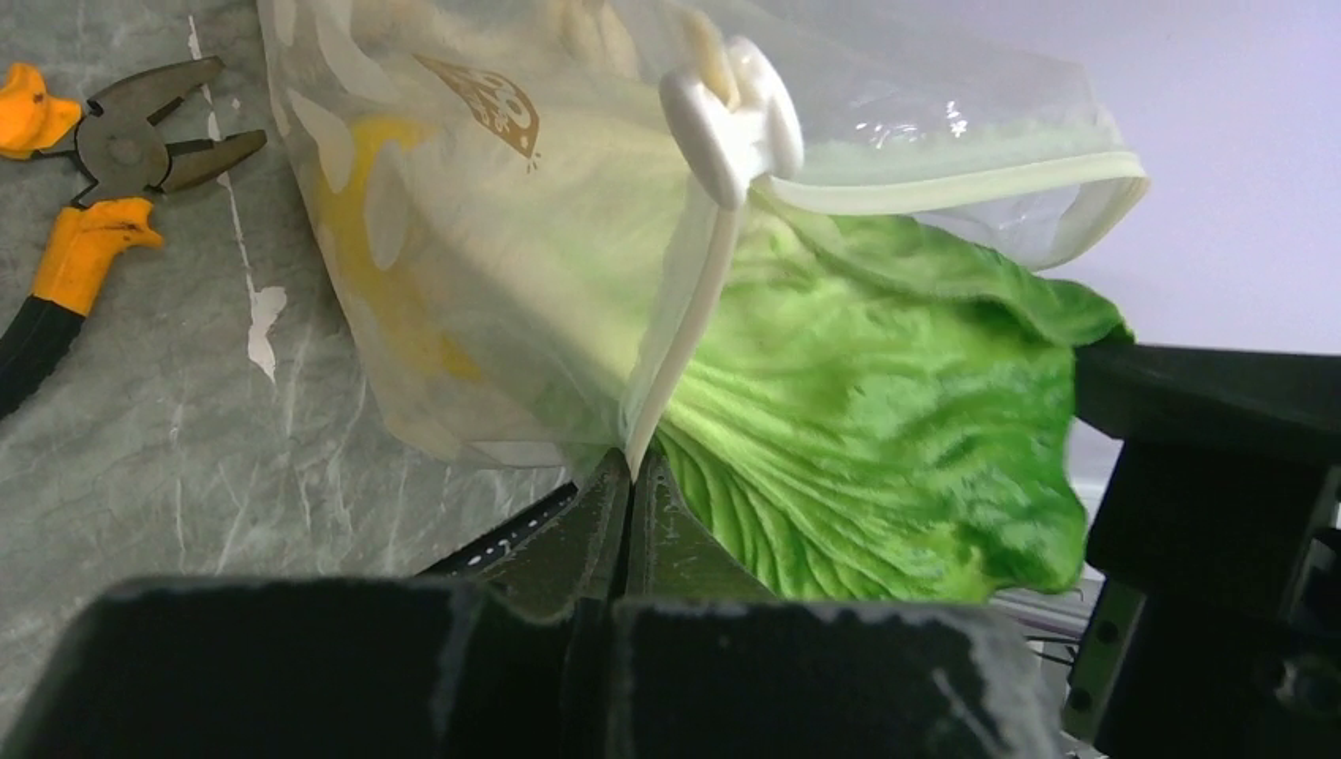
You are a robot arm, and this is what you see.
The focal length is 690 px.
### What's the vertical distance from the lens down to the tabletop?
23.9 cm

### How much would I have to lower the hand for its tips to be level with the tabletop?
16.1 cm

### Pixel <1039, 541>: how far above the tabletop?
23.8 cm

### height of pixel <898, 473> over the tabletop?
21.1 cm

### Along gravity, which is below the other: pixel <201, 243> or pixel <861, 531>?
Pixel <201, 243>

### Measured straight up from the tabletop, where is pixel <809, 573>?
19.8 cm

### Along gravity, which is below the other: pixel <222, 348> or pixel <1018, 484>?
Pixel <222, 348>

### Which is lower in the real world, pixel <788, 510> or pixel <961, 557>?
Pixel <788, 510>

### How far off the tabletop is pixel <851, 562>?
20.5 cm

